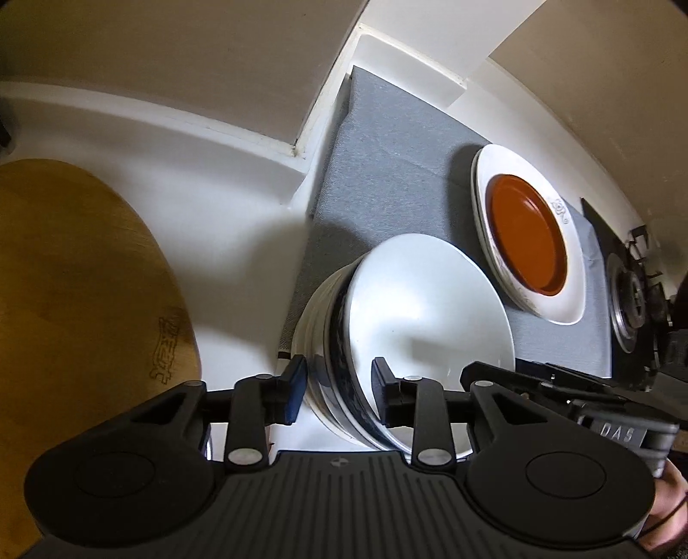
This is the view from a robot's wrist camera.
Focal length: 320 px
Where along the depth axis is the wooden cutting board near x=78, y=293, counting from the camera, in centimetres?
Approx. 16.5 centimetres.

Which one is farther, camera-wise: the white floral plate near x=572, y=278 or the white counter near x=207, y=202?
The white floral plate.

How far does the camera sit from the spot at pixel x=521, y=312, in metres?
Approx. 0.320 metres.

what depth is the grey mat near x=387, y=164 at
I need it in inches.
Approx. 11.3 inches.

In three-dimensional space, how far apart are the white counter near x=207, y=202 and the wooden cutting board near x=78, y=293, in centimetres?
Approx. 11.7 centimetres.

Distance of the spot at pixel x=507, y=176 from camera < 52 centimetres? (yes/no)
Yes.

